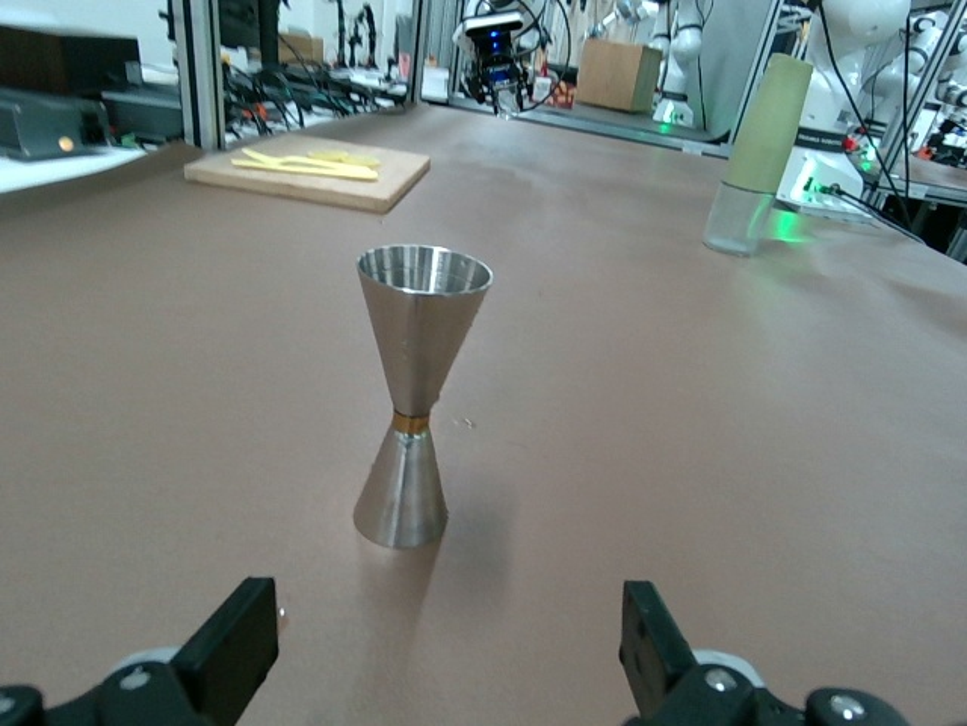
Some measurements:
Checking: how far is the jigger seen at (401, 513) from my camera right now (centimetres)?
23.7 cm
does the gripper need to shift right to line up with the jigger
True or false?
false
